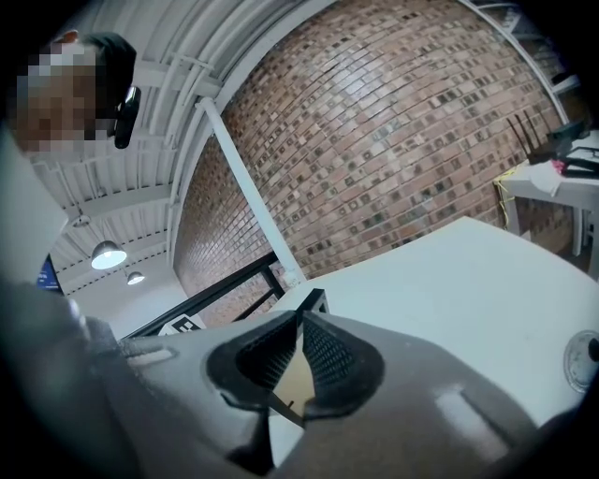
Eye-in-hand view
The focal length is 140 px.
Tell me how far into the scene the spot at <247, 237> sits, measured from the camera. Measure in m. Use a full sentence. The spot at <247, 237> has a depth from the camera of 1.247m.
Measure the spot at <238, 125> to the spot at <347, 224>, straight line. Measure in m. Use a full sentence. The vector from the spot at <238, 125> to the spot at <347, 224> has a length of 1.187m.
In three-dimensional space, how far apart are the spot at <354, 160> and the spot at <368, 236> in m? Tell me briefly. Straight-line distance, the spot at <354, 160> to the spot at <368, 236>: 0.413m.
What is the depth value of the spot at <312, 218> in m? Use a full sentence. Looking through the camera, the spot at <312, 218> is about 0.874m away.
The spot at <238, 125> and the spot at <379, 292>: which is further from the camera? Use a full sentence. Comparing how far the spot at <238, 125> and the spot at <379, 292> are from the camera, the farther is the spot at <238, 125>.
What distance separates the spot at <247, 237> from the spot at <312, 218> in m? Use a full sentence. The direct distance between the spot at <247, 237> and the spot at <312, 218> works out to 0.678m.
